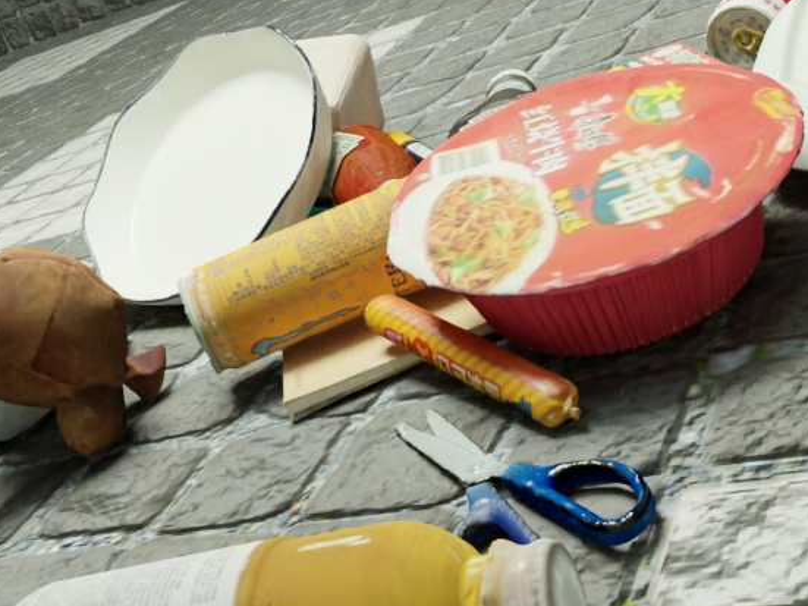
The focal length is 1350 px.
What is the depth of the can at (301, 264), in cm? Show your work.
Opposite edges: (180, 285), (404, 184)
Physical size ≈ 12.9 cm
Size in the image = √((404 − 180)² + (285 − 184)²) = 246 px
Distance from the camera = focal length × physical size ÷ size in the image = 1350 × 12.9 ÷ 246 = 70.8 cm
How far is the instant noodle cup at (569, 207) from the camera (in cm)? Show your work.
Opposite edges: (389, 257), (804, 119)
Physical size ≈ 20.1 cm
Size in the image = √((804 − 389)² + (257 − 119)²) = 437 px
Distance from the camera = focal length × physical size ÷ size in the image = 1350 × 20.1 ÷ 437 = 62.1 cm
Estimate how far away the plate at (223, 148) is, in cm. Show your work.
Opposite edges: (83, 238), (318, 83)
Physical size ≈ 18.9 cm
Size in the image = √((318 − 83)² + (238 − 83)²) = 282 px
Distance from the camera = focal length × physical size ÷ size in the image = 1350 × 18.9 ÷ 282 = 90.5 cm
